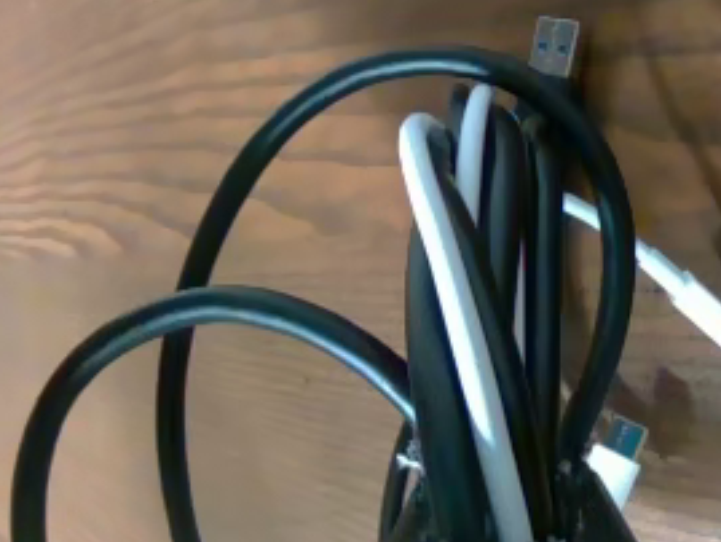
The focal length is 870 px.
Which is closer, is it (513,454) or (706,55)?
(513,454)

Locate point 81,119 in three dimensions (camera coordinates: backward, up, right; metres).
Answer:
(-0.436, 0.073, -0.131)

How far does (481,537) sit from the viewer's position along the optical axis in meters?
0.081

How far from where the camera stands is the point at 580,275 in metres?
0.188

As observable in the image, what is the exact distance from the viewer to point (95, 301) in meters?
0.441

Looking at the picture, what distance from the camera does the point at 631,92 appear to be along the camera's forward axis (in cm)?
17.3

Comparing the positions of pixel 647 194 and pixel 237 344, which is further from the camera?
pixel 237 344

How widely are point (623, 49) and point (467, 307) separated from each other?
0.364ft

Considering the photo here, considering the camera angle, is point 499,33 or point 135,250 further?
point 135,250

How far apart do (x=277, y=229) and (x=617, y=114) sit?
0.145m

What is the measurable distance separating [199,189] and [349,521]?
0.137 m

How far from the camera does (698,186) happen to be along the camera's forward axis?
6.37 inches

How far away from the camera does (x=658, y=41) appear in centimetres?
16.6

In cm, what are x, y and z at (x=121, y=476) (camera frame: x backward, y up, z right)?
(-43.8, -9.7, -11.1)

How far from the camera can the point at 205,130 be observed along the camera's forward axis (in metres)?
0.332

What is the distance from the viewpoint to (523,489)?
78 millimetres

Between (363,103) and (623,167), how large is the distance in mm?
94

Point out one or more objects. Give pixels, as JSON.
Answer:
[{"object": "white cable", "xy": [456, 296]}]
